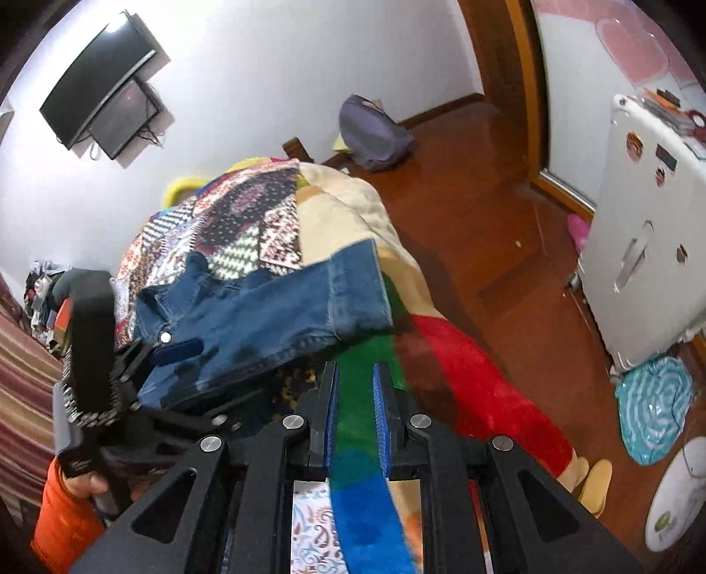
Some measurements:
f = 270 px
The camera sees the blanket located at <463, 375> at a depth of 0.183 m.
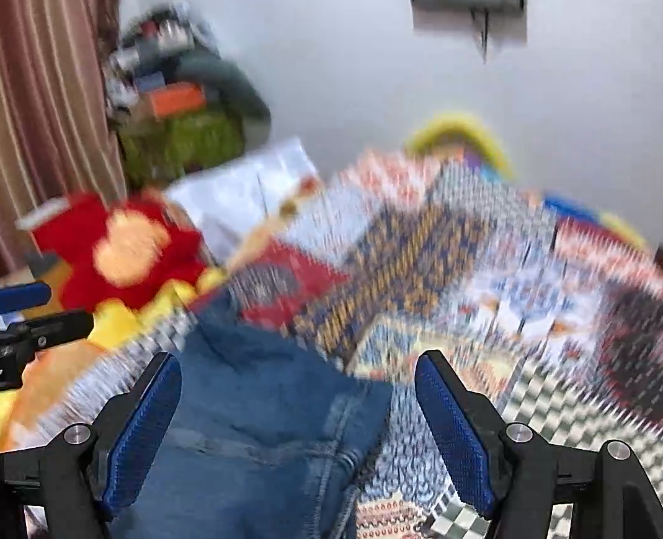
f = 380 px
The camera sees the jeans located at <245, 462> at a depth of 0.255 m.
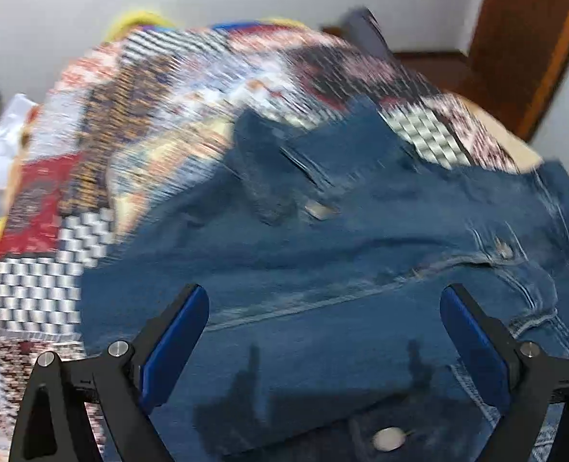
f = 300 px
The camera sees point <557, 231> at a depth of 0.213 m.
